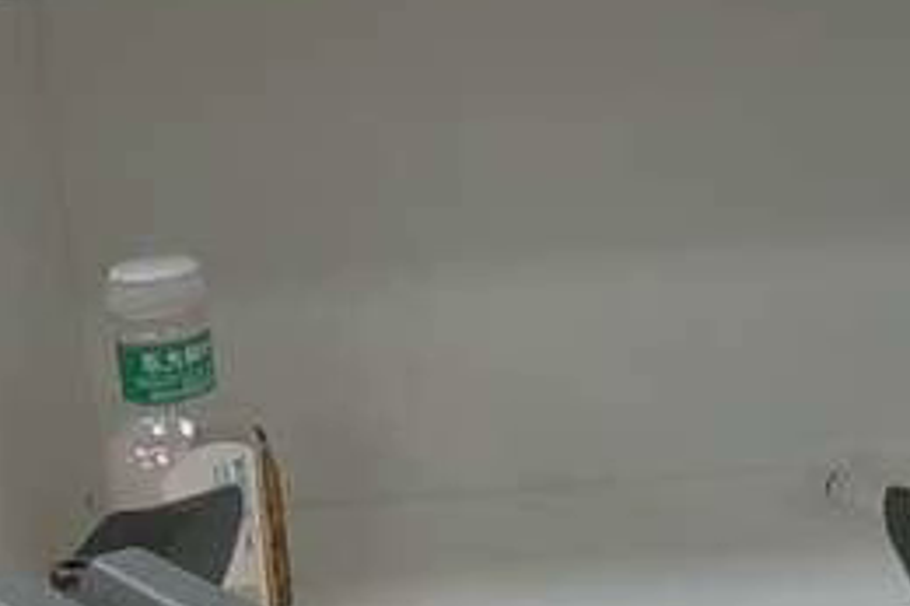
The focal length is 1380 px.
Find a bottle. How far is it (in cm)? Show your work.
Position in the image: (159, 299)
Edges: (120, 381), (215, 381)
Size in the image = 215 - 120 = 95 px
Physical size ≈ 3.9 cm
Distance = focal length * physical size / size in the image = 1380 * 3.9 / 95 = 56.7 cm
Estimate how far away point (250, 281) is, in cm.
79.2
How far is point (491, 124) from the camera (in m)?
0.777
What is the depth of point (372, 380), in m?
0.806
